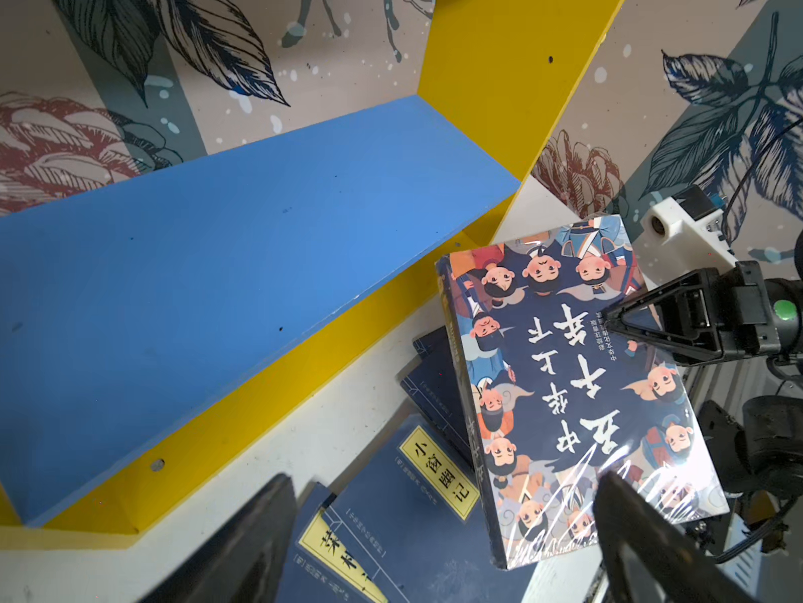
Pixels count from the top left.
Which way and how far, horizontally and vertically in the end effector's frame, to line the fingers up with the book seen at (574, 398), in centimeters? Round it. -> You'd move 11 cm right and 11 cm down.
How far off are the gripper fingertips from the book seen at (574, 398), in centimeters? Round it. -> About 21 cm from the book seen at (574, 398).
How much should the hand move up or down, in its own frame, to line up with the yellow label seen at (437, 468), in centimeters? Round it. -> Move the gripper 22 cm down.
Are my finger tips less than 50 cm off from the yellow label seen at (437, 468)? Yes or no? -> yes
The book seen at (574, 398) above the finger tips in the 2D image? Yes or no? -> Yes.
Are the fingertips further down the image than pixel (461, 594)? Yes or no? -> No.
